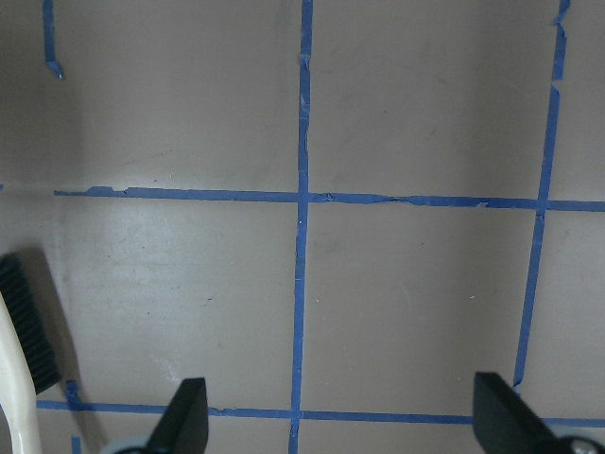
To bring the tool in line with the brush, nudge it left.
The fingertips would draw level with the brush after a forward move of 27.9 cm.
